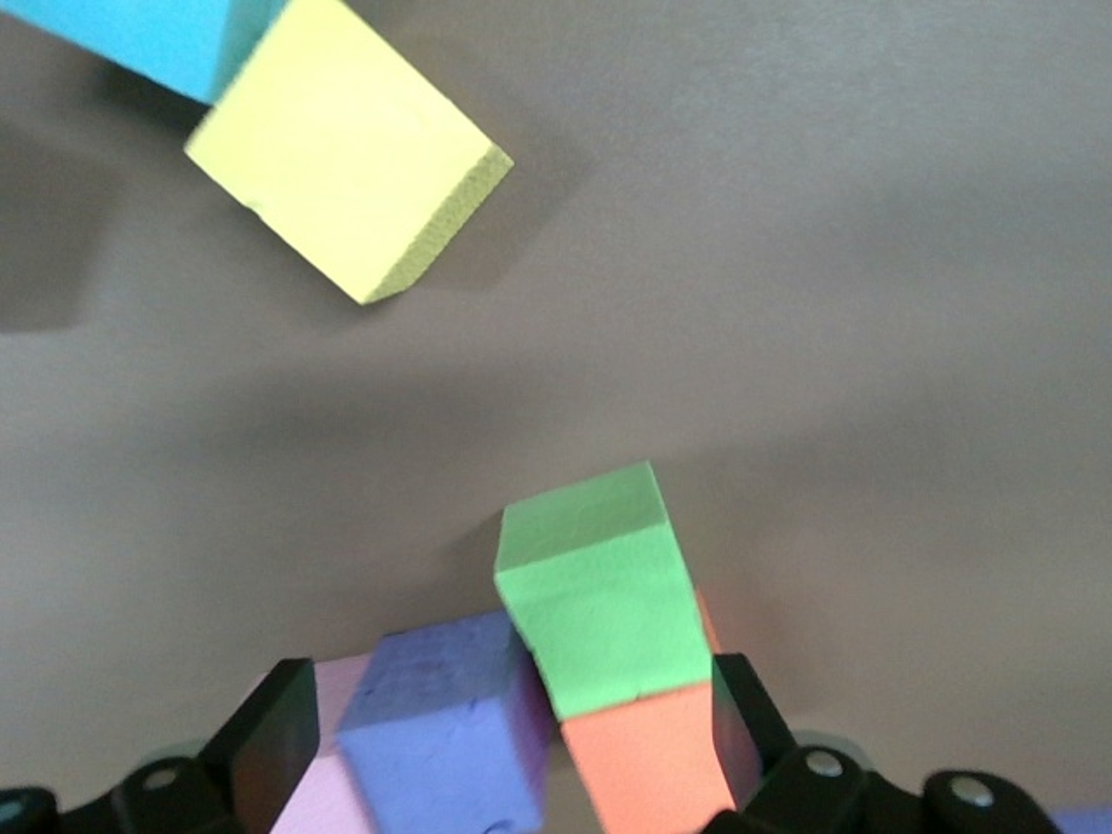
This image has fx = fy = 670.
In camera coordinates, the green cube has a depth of 212 millimetres.
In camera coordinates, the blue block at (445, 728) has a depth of 231 millimetres.
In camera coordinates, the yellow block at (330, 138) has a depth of 180 millimetres.
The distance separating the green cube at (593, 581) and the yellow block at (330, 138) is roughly 149 millimetres.
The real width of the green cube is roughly 57 millimetres.
